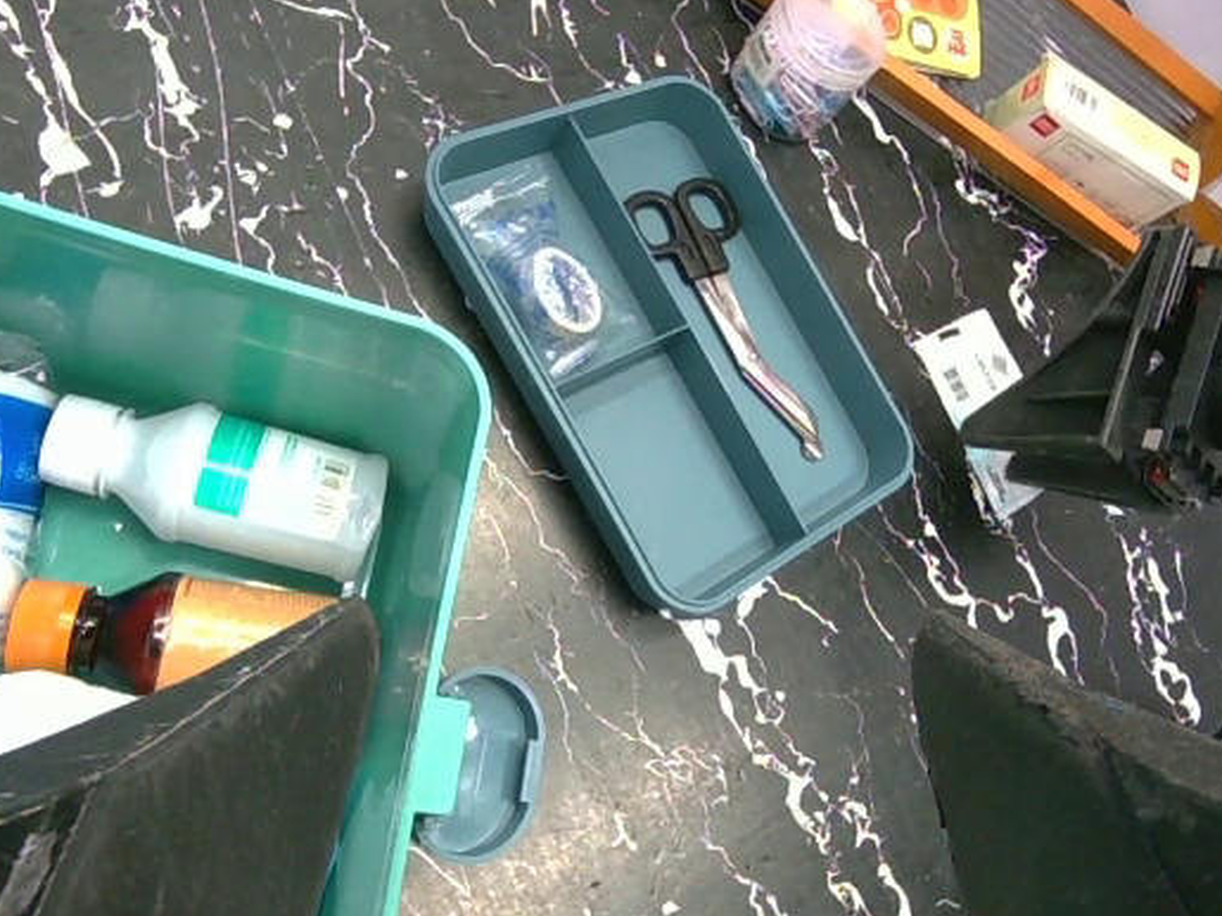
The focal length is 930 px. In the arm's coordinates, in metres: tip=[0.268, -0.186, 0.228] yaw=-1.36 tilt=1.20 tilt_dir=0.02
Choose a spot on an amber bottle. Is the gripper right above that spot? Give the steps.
Amber bottle: pixel (145, 625)
Where the gripper would land: (466, 687)
Offset right in the image ≈ -0.079 m
Offset up in the image ≈ 0.019 m
Image right, in the arm's axes = (cos(yaw), sin(yaw)) = (cos(-1.36), sin(-1.36)) = (0.209, -0.978)
Image up, in the arm's axes = (-sin(yaw), cos(yaw)) = (0.978, 0.209)
Move = offset right × image right + offset up × image up = -0.079 × (0.209, -0.978) + 0.019 × (0.978, 0.209) = (0.002, 0.081) m
Goal = tip + move = (0.268, -0.186) + (0.002, 0.081) = (0.270, -0.105) m
Distance to move = √(0.002² + 0.081²) = 0.081 m
Lined up (within 0.02 m)? 0.081 ≥ 0.02, so no
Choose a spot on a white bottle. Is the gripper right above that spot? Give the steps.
White bottle: pixel (205, 478)
Where the gripper would land: (466, 687)
Offset right in the image ≈ -0.069 m
Offset up in the image ≈ 0.065 m
Image right, in the arm's axes = (cos(yaw), sin(yaw)) = (cos(-1.36), sin(-1.36)) = (0.209, -0.978)
Image up, in the arm's axes = (-sin(yaw), cos(yaw)) = (0.978, 0.209)
Move = offset right × image right + offset up × image up = -0.069 × (0.209, -0.978) + 0.065 × (0.978, 0.209) = (0.049, 0.081) m
Goal = tip + move = (0.268, -0.186) + (0.049, 0.081) = (0.317, -0.105) m
Distance to move = √(0.049² + 0.081²) = 0.095 m
Lined up (within 0.02 m)? 0.095 ≥ 0.02, so no
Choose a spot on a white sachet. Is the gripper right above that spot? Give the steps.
White sachet: pixel (969, 376)
Where the gripper would land: (466, 687)
Offset right in the image ≈ 0.287 m
Offset up in the image ≈ 0.187 m
Image right, in the arm's axes = (cos(yaw), sin(yaw)) = (cos(-1.36), sin(-1.36)) = (0.209, -0.978)
Image up, in the arm's axes = (-sin(yaw), cos(yaw)) = (0.978, 0.209)
Move = offset right × image right + offset up × image up = 0.287 × (0.209, -0.978) + 0.187 × (0.978, 0.209) = (0.243, -0.242) m
Goal = tip + move = (0.268, -0.186) + (0.243, -0.242) = (0.511, -0.428) m
Distance to move = √(0.243² + (-0.242)²) = 0.343 m
Lined up (within 0.02 m)? 0.343 ≥ 0.02, so no
